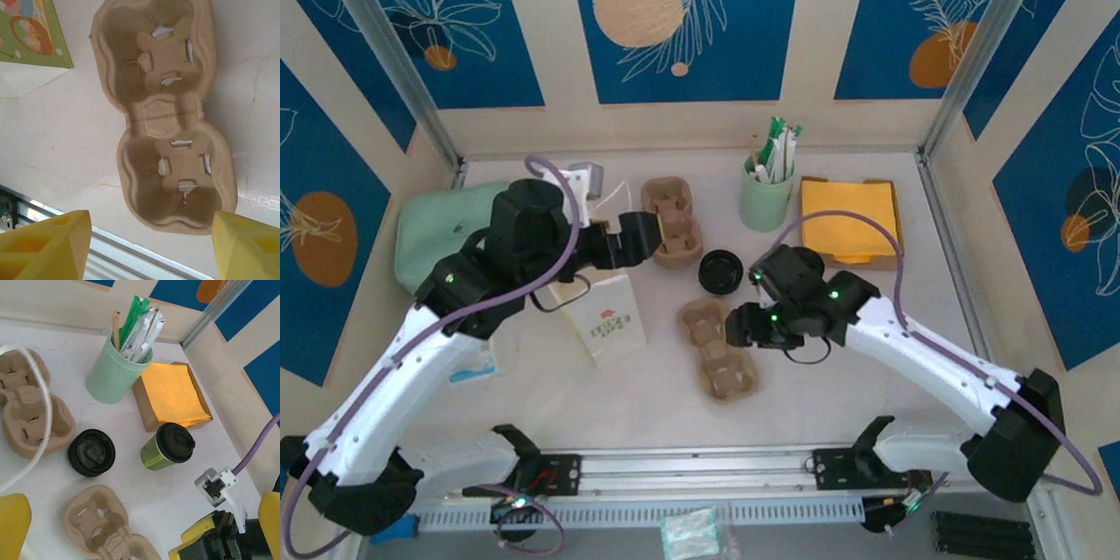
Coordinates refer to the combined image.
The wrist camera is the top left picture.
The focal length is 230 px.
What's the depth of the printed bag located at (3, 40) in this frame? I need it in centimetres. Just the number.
20.4
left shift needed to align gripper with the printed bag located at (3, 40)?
Yes.
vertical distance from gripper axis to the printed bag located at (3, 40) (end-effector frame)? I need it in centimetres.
6.0 up
